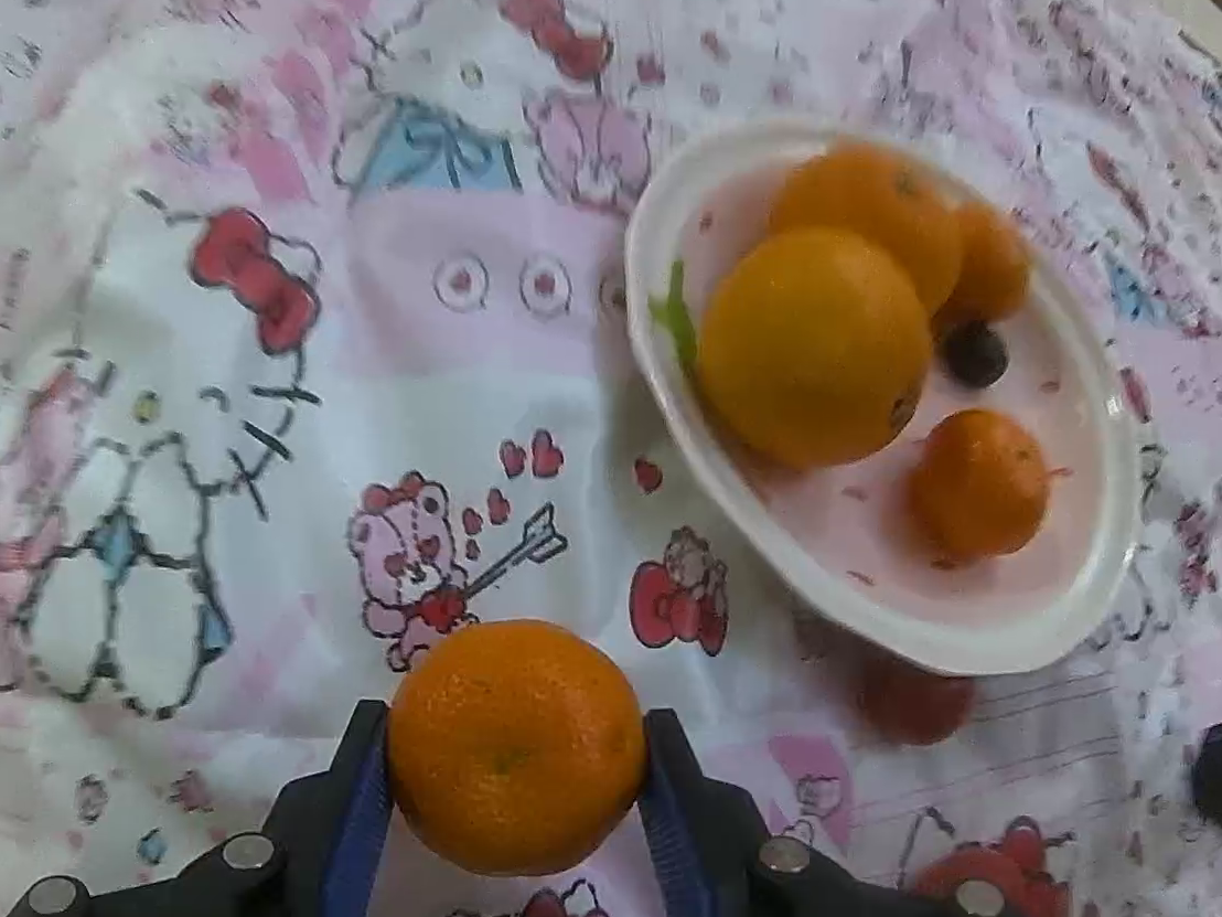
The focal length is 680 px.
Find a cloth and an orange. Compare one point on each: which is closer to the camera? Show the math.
Cloth: at (255, 384), depth ≈ 15.3 cm
Orange: at (518, 728), depth ≈ 10.0 cm
Comparison: 10.0 < 15.3
Answer: orange
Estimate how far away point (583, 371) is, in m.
0.169
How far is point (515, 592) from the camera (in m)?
0.159
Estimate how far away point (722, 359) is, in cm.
15.3
